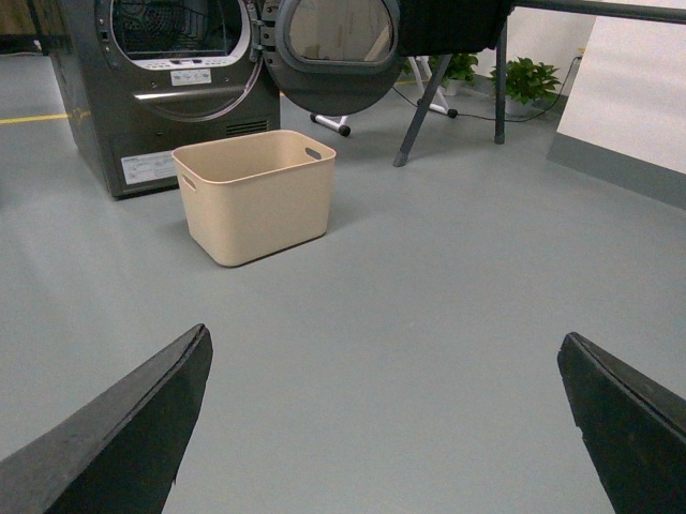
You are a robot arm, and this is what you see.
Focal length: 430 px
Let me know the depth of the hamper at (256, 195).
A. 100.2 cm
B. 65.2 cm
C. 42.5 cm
A. 100.2 cm
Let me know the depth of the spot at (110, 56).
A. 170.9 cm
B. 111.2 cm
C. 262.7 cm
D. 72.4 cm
B. 111.2 cm
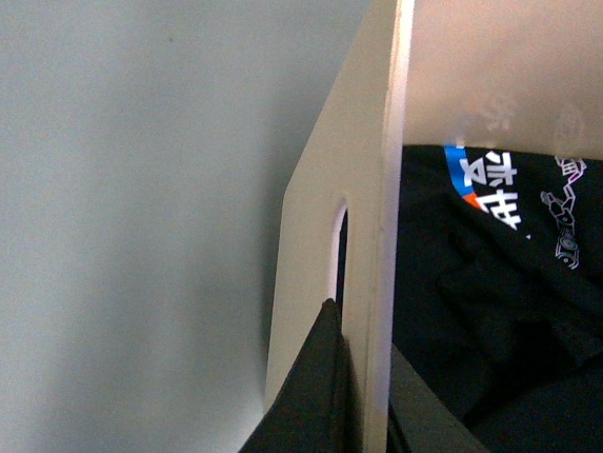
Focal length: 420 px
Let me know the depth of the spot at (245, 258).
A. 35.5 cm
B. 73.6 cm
A. 35.5 cm
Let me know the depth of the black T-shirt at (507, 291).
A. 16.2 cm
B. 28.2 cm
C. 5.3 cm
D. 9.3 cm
B. 28.2 cm
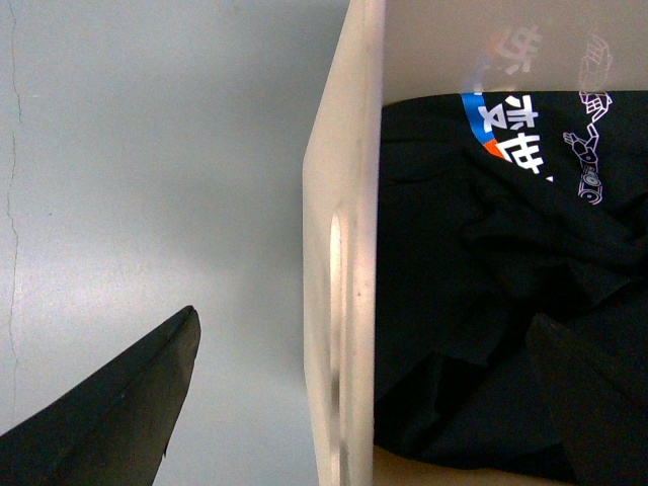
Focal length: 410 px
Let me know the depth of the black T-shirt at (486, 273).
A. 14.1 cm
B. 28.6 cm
B. 28.6 cm
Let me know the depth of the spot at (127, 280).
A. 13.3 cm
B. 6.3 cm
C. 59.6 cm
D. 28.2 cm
D. 28.2 cm
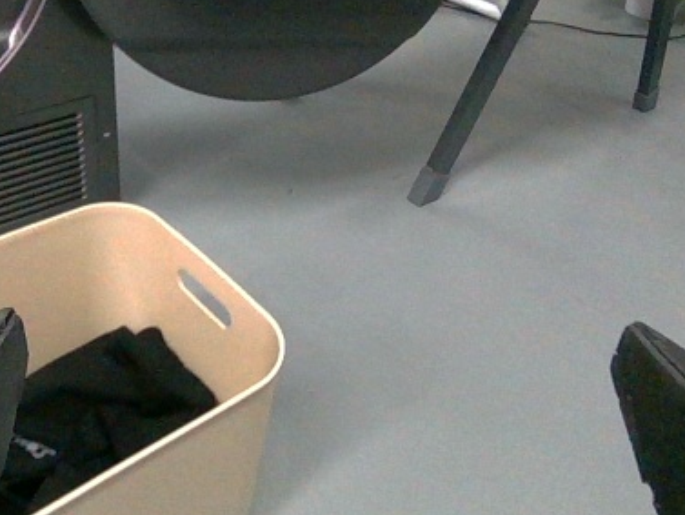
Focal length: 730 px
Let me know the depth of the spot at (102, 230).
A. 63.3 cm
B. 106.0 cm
A. 63.3 cm
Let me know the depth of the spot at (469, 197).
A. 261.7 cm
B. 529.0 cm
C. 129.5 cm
C. 129.5 cm
